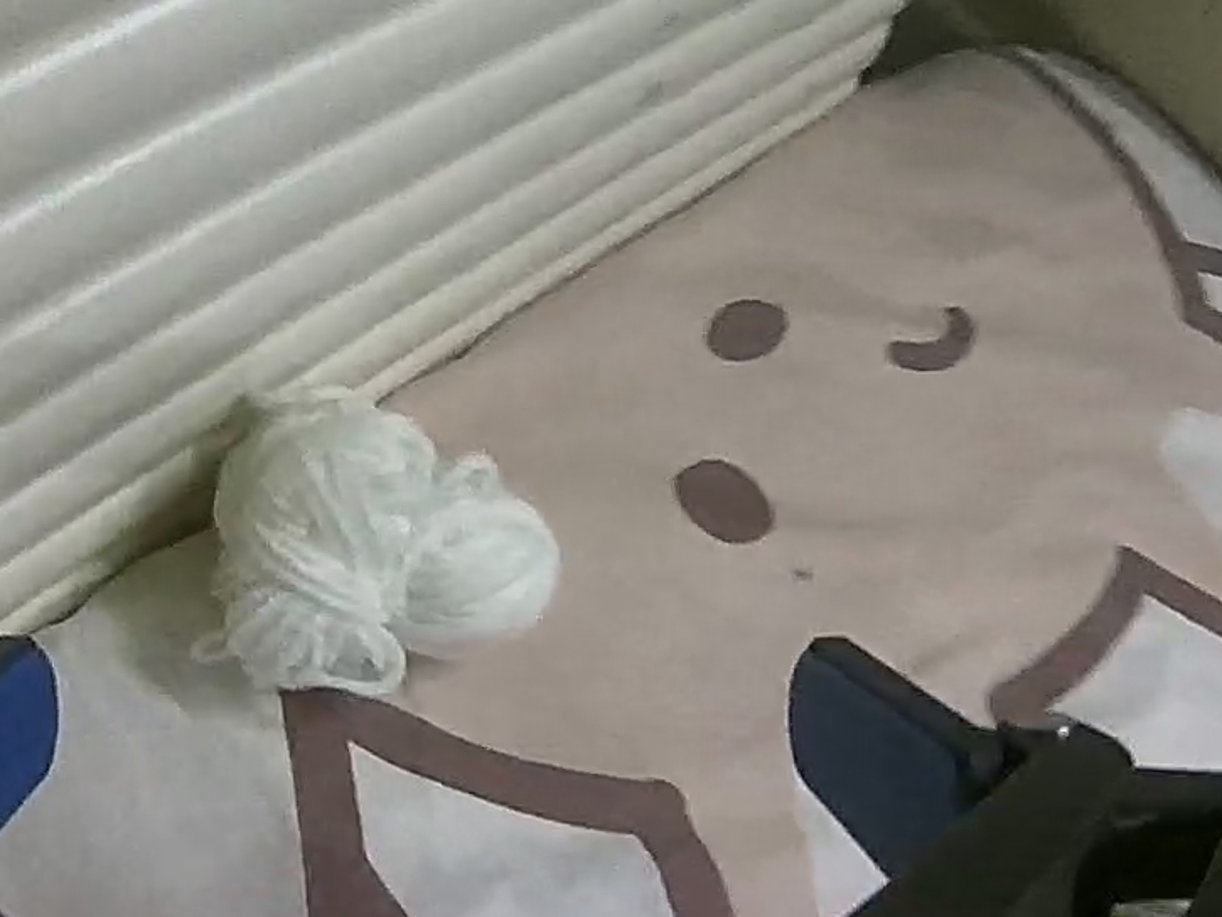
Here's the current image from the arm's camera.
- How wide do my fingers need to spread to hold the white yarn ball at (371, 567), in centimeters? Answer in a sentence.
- Width-wise, the white yarn ball at (371, 567) comes in at 6.4 cm.
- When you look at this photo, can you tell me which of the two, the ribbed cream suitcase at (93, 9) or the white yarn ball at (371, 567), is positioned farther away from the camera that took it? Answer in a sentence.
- Looking at the ribbed cream suitcase at (93, 9) and the white yarn ball at (371, 567), the one further back is the white yarn ball.
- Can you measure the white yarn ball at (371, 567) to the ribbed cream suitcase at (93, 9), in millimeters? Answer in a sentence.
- The distance from the white yarn ball at (371, 567) to the ribbed cream suitcase at (93, 9) is 116 mm.
